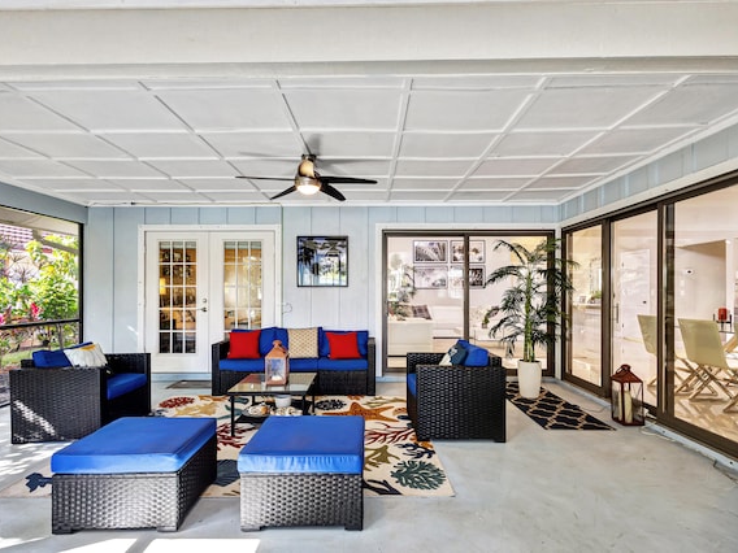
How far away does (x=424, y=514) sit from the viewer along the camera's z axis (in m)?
2.39

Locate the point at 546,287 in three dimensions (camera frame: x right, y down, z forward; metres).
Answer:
(2.85, 0.18, 6.53)

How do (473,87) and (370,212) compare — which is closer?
(473,87)

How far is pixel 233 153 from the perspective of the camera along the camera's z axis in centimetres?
375

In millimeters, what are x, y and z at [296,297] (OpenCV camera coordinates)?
(-1065, 317, 5967)

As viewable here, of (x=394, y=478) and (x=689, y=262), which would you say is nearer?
(x=394, y=478)

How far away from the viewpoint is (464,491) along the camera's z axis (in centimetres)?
268

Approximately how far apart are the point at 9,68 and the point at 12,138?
2062mm

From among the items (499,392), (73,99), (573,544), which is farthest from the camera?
(499,392)

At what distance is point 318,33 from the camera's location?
1739 millimetres

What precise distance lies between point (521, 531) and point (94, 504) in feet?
7.67

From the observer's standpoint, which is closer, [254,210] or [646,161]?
[646,161]

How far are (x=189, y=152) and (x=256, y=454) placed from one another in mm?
2809

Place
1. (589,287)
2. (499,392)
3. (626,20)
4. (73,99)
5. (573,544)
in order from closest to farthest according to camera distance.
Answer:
(626,20)
(573,544)
(73,99)
(499,392)
(589,287)

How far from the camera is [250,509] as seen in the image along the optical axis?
86.4 inches

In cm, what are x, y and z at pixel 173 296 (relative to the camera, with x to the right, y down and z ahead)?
(-295, 30, 607)

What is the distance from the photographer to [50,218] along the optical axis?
556 cm

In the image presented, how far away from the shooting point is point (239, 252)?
20.0ft

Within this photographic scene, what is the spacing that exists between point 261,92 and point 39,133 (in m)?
2.06

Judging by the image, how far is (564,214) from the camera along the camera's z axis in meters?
5.76

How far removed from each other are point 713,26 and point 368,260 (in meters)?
4.57

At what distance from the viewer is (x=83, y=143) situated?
11.4 feet

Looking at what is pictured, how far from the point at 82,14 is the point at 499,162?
3.43 metres
